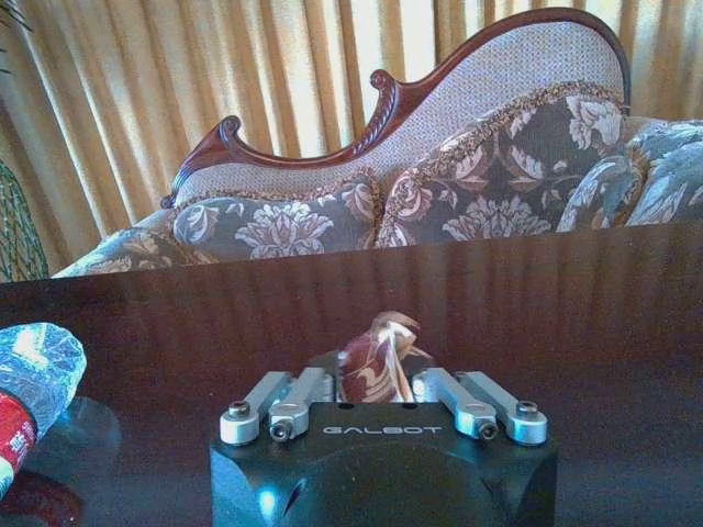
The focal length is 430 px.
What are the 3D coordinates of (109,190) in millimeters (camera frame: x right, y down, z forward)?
(-1269, -402, 2280)

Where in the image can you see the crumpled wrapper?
(377, 355)

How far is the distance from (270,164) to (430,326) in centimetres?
141.1

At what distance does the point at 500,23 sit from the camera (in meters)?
1.391

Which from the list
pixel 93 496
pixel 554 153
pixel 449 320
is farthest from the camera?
pixel 554 153

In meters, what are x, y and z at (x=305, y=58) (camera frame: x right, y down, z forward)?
(-0.185, -0.941, 1.942)

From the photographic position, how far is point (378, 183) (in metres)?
1.444

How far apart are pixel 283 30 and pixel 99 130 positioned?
1.060 meters

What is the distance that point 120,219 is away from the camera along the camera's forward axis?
7.691 feet

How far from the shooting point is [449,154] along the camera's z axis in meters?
1.304

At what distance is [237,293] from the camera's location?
15.92 inches

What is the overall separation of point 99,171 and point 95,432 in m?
2.363

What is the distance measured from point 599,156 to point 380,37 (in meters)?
1.125

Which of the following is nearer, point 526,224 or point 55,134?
point 526,224

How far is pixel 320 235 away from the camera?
1.390 metres

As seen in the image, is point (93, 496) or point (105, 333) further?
point (105, 333)

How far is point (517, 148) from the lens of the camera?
1.243 metres

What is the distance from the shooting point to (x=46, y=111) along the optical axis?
83.75 inches
